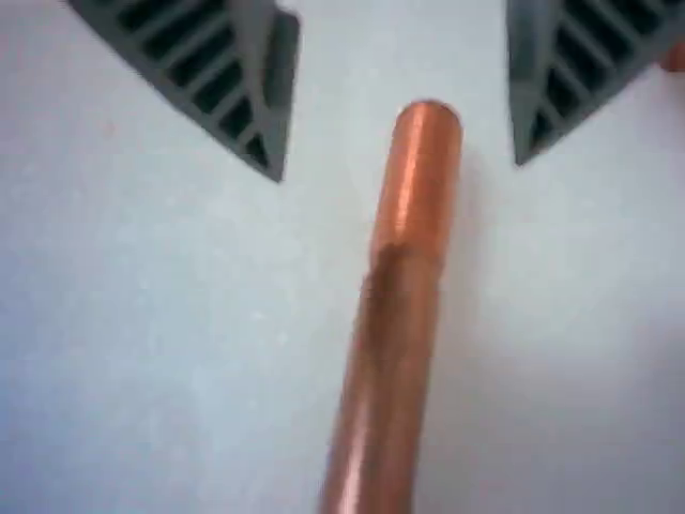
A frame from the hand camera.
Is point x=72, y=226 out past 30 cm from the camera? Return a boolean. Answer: False
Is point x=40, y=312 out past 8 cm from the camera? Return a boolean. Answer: True
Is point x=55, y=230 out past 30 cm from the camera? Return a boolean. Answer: False
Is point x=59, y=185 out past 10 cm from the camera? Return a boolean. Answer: True
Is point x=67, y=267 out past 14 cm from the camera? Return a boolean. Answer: True
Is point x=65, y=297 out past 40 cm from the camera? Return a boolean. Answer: False
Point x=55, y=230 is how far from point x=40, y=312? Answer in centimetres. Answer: Approximately 4.0 cm.
